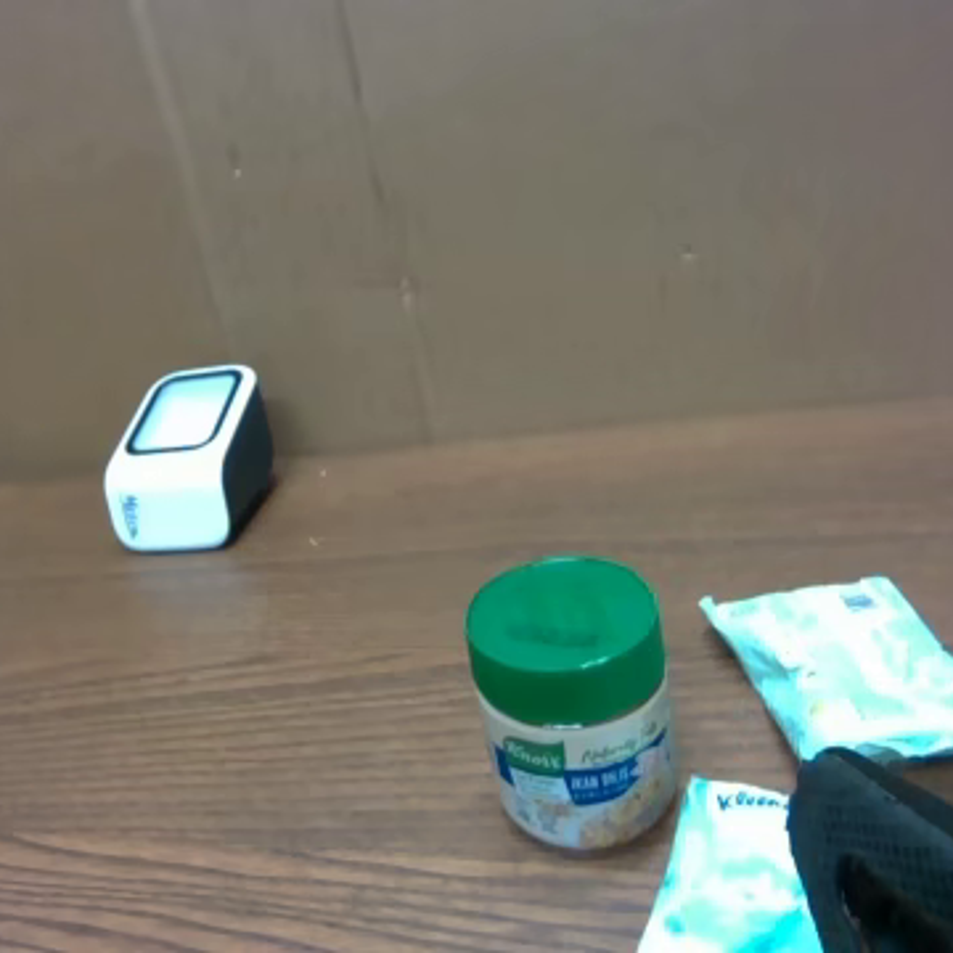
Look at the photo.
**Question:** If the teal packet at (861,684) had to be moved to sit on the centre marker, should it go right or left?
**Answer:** Left.

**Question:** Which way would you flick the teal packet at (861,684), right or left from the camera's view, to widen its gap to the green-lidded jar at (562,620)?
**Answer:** Right.

